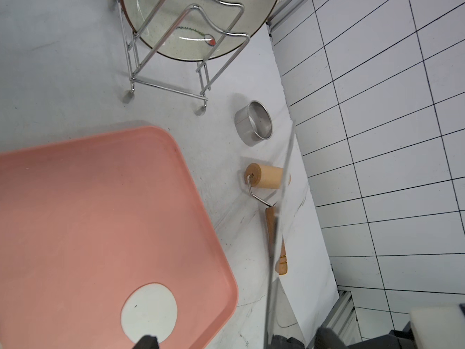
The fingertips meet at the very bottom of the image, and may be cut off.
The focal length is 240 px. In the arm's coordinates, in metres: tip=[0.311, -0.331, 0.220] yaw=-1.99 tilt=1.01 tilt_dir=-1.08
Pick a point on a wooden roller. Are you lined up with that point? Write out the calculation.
Wooden roller: at (266, 176)
Going straight down, the gripper lands at: (82, 303)
Offset right in the image ~ 0.256 m
Offset up in the image ~ 0.184 m
Image right, in the arm's axes = (cos(yaw), sin(yaw)) = (cos(-1.99), sin(-1.99)) = (-0.407, -0.913)
Image up, in the arm's axes = (-sin(yaw), cos(yaw)) = (0.913, -0.407)
Move = offset right * image right + offset up * image up = 0.256 * (-0.407, -0.913) + 0.184 * (0.913, -0.407) = (0.064, -0.309) m
Goal = tip + move = (0.311, -0.331) + (0.064, -0.309) = (0.375, -0.640) m
Distance to move = sqrt(0.064**2 + (-0.309)**2) = 0.316 m
Lined up (within 0.02 m)? 0.316 >= 0.02, so no
